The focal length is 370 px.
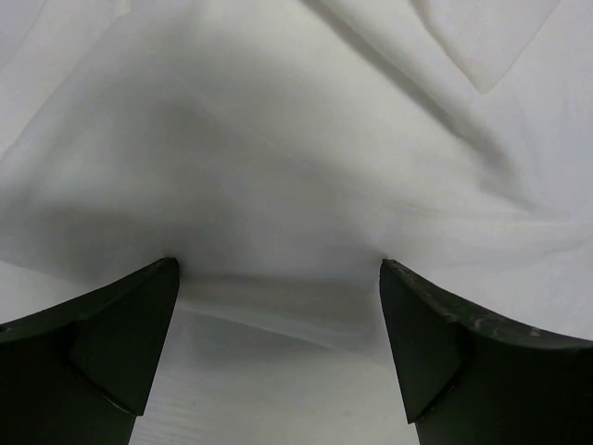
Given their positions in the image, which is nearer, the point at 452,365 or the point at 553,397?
the point at 553,397

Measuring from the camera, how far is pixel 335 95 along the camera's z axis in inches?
5.07

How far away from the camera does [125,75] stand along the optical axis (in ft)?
0.396

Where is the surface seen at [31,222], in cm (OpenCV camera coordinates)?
(-9.9, -0.1, 13.8)

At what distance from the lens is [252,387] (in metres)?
0.178

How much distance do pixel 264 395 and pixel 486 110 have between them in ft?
0.529

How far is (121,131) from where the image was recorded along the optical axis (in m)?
0.128

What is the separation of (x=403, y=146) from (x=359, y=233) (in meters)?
0.038

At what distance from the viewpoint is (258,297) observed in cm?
15.9

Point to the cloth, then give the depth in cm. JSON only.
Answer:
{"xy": [296, 139], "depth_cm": 13.4}

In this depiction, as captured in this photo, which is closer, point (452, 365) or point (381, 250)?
point (452, 365)

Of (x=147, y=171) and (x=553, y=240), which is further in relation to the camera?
(x=553, y=240)

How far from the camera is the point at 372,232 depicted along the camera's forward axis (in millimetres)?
151

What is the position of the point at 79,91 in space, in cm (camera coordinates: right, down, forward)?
(-7.1, -4.5, 12.1)

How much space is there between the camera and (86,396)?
0.086 meters

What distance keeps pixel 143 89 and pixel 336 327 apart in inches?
4.97

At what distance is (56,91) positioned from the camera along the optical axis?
4.76 inches

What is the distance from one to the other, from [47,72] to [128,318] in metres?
0.085
